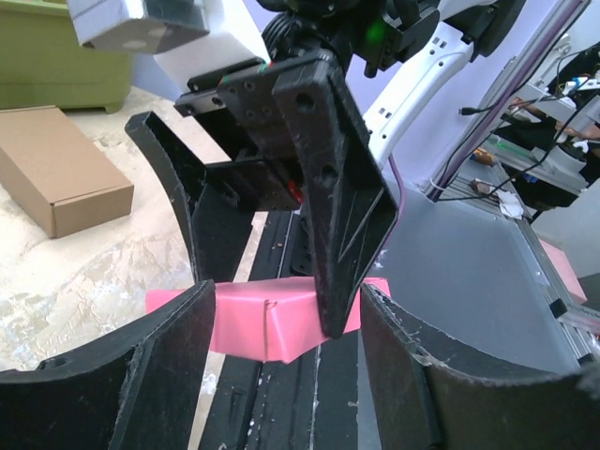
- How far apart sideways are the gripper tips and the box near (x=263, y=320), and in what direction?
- 0.8 cm to the left
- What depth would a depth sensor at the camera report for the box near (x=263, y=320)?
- 14.2 cm
